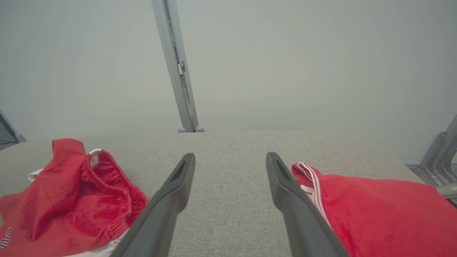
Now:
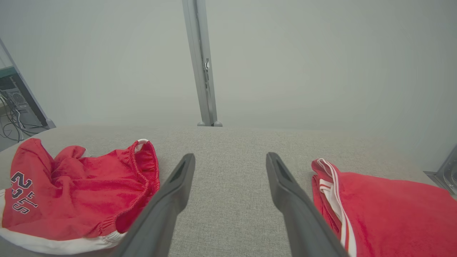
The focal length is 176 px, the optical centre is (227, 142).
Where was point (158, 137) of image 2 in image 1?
[129, 148]
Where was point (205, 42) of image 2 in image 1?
[179, 45]
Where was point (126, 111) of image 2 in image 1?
[100, 121]
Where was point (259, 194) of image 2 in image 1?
[236, 206]
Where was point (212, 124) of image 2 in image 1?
[194, 130]
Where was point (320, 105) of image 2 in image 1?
[301, 105]
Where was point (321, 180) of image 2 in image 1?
[301, 185]
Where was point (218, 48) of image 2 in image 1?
[194, 50]
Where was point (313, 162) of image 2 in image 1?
[293, 166]
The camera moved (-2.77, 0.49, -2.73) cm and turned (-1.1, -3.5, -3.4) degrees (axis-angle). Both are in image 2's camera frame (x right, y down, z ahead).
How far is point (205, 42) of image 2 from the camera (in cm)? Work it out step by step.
In image 1: (179, 45)
Lens distortion: small
Without the rotation = (179, 45) rotated by (1.1, 3.5, 3.4) degrees = (196, 40)
Shift in x = 196 - 205 = -9 px, too small to triangulate
Depth by eye ~ 63.8 cm
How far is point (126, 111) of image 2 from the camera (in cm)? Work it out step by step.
In image 1: (100, 121)
Lens distortion: small
Without the rotation = (100, 121) rotated by (1.1, 3.5, 3.4) degrees = (117, 112)
Shift in x = 117 - 126 = -9 px, too small to triangulate
Depth by eye ~ 85.8 cm
